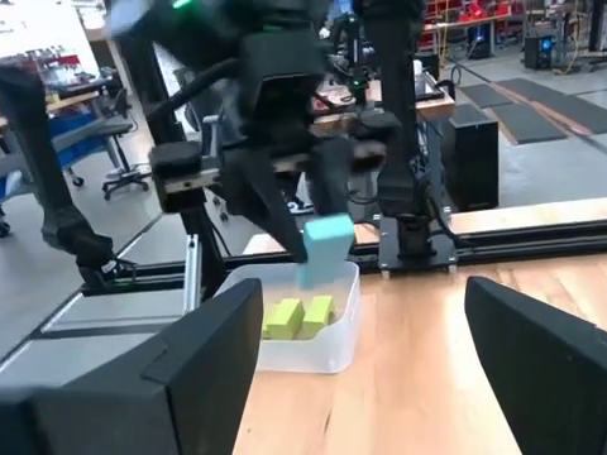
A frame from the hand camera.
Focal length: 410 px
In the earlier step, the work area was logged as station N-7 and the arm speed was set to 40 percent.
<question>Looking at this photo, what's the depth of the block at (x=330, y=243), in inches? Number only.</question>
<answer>10.4</answer>
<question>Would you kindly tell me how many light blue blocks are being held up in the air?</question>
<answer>There is one light blue block held up in the air.</answer>
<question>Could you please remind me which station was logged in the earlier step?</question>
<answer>Station N-7.</answer>
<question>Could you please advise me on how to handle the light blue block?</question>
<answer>Please grip it gently on two opposite sides and keep it steady while moving it.</answer>
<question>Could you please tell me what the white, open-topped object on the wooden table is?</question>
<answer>It is a white plastic bin.</answer>
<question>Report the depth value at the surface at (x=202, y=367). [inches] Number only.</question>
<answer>2.7</answer>
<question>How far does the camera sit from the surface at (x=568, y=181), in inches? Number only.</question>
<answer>101.9</answer>
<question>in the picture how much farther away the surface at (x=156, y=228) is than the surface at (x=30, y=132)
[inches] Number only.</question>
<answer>101.3</answer>
